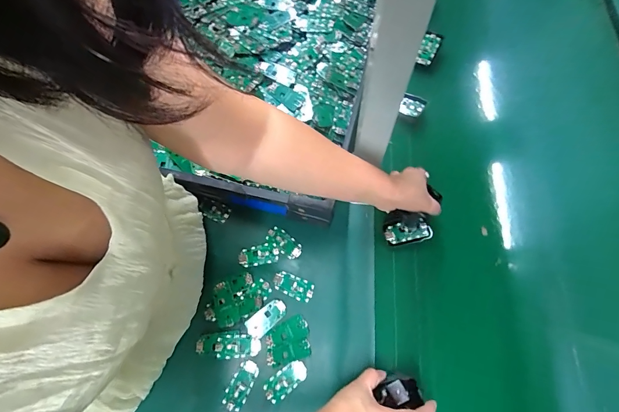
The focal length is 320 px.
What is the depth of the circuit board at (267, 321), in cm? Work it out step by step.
Opposite edges: (248, 334), (283, 302)
True size ~ 7.2 cm
Size in pixels = sqrt((283 - 248)**2 + (334 - 302)**2) = 47 px
Depth = focal length * true size / size in pixels = 320 * 7.2 / 47 = 49.0 cm
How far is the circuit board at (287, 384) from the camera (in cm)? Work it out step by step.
Opposite edges: (266, 398), (303, 363)
True size ~ 7.3 cm
Size in pixels = sqrt((303 - 266)**2 + (398 - 363)**2) = 51 px
Depth = focal length * true size / size in pixels = 320 * 7.3 / 51 = 45.8 cm
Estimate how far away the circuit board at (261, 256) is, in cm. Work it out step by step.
Opposite edges: (238, 259), (279, 251)
True size ~ 6.9 cm
Size in pixels = sqrt((279 - 238)**2 + (259 - 251)**2) = 42 px
Depth = focal length * true size / size in pixels = 320 * 6.9 / 42 = 52.6 cm
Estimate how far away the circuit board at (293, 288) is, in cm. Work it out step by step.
Opposite edges: (273, 278), (313, 295)
True size ~ 6.8 cm
Size in pixels = sqrt((313 - 273)**2 + (295 - 278)**2) = 43 px
Depth = focal length * true size / size in pixels = 320 * 6.8 / 43 = 50.6 cm
